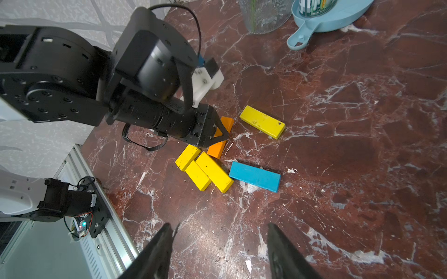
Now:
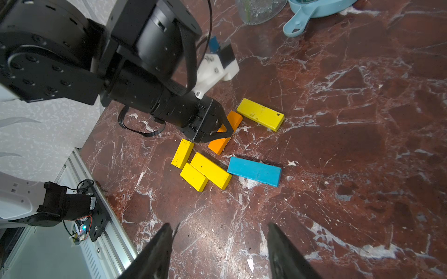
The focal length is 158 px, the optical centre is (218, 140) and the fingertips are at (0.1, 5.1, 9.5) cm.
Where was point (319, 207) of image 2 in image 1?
[315, 213]
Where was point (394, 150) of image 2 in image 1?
[386, 163]
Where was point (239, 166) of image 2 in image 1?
[240, 171]
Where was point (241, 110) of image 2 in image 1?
[243, 117]
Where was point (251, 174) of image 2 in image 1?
[252, 180]
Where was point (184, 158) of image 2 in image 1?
[188, 161]
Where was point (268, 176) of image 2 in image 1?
[268, 182]
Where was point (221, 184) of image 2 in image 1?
[222, 187]
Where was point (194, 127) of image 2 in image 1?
[195, 133]
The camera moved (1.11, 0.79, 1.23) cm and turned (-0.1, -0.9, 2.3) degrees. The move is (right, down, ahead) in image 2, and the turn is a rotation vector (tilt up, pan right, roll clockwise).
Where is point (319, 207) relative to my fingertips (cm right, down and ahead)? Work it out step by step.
Match in image 1: (315, 213)
Lens distortion: small
With the camera's turn undone = (315, 213) rotated by (0.1, 0.9, -2.3) degrees = (321, 209)
Parallax in x = 321 - 319 = 2 px, too small to triangulate
Depth ≈ 22.6 cm
Right of the camera ≈ 14.6 cm
Down from the camera ≈ 9.0 cm
From the fingertips = (right, down, depth) - fingertips = (14.6, 9.0, 22.6) - (0.1, 5.1, 9.5) = (14.5, 3.9, 13.1) cm
Would closing now pinch that exact spot? no
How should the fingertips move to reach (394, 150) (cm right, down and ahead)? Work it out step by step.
Match in image 1: (386, 163)
Lens distortion: small
With the camera's turn undone = (386, 163) rotated by (0.1, 0.9, -2.3) degrees = (392, 156)
Parallax in y = 156 - 150 = 6 px, too small to triangulate
Depth ≈ 20.8 cm
Right of the camera ≈ 23.4 cm
Down from the camera ≈ 1.3 cm
From the fingertips = (right, down, depth) - fingertips = (23.4, 1.3, 20.8) - (0.1, 5.1, 9.5) = (23.3, -3.8, 11.3) cm
Would closing now pinch that exact spot? no
